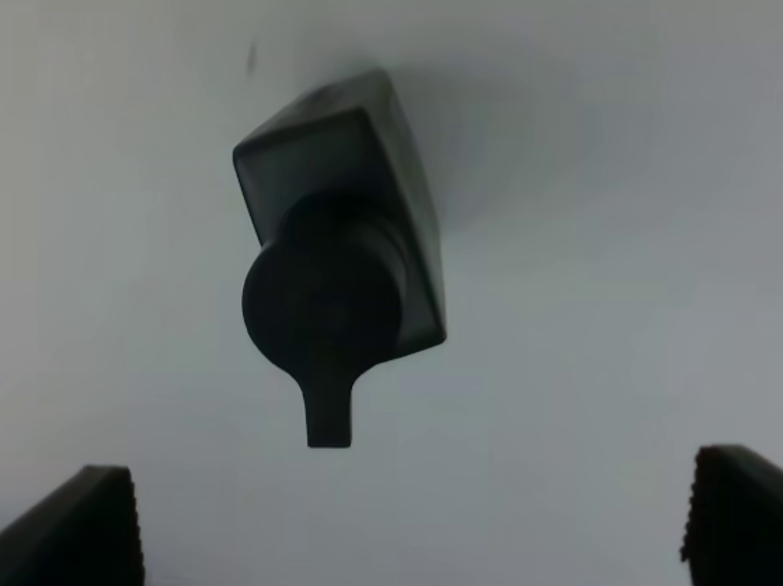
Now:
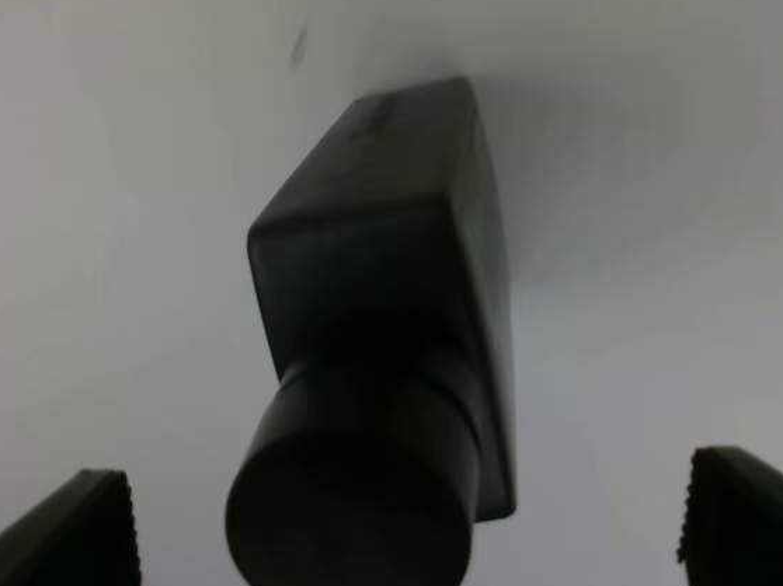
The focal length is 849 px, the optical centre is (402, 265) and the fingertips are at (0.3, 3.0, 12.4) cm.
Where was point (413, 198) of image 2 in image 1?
[343, 113]
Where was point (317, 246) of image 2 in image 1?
[282, 156]
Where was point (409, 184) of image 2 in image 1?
[340, 108]
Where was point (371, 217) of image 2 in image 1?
[316, 130]
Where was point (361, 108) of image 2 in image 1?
[304, 94]
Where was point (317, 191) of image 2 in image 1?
[277, 124]
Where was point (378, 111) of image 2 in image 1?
[316, 93]
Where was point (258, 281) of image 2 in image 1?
[245, 186]
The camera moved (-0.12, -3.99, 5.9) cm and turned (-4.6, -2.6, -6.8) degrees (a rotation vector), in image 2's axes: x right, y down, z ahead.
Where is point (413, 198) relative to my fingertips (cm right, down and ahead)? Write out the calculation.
Same point in image 1: (343, 113)
Lens distortion: small
Corrected for the turn = (343, 113) rotated by (4.6, 2.6, 6.8) degrees = (404, 38)
Parallax in y = 38 - 198 = -160 px
Pixels from centre = 38 - 265 = -227 px
Depth = (focal length · move down - pixels from centre · move ahead) / parallax = (849 · (-3.99) - (-227) · 5.9) / (-160) = (-3387.51 - (-1339.3)) / (-160) = -2048.21 / (-160) = 12.8 cm
Right of the camera = (x - centre x) · depth / focal length = (413 - 402) · 12.8 / 849 = 0.2 cm
Down from the camera = (y - centre y) · depth / focal length = (198 - 265) · 12.8 / 849 = -1.0 cm
Offset = (right, down, depth) - fingertips = (0.2, -1.0, 12.8) - (0.3, 3.0, 12.4) = (-0.1, -4.0, 0.4) cm
Between the fingers? no
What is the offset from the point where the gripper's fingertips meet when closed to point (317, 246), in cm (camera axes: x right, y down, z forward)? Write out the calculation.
Same point in image 1: (282, 156)
Lens distortion: small
Corrected for the turn = (282, 156) rotated by (4.6, 2.6, 6.8) degrees = (337, 75)
Parallax in y = 75 - 246 = -171 px
Pixels from centre = 75 - 265 = -190 px
Depth = (focal length · move down - pixels from centre · move ahead) / parallax = (849 · (-3.99) - (-190) · 5.9) / (-171) = (-3387.51 - (-1121)) / (-171) = -2266.51 / (-171) = 13.3 cm
Right of the camera = (x - centre x) · depth / focal length = (317 - 402) · 13.3 / 849 = -1.3 cm
Down from the camera = (y - centre y) · depth / focal length = (246 - 265) · 13.3 / 849 = -0.3 cm
Offset = (right, down, depth) - fingertips = (-1.3, -0.3, 13.3) - (0.3, 3.0, 12.4) = (-1.6, -3.3, 0.9) cm
Between the fingers? no
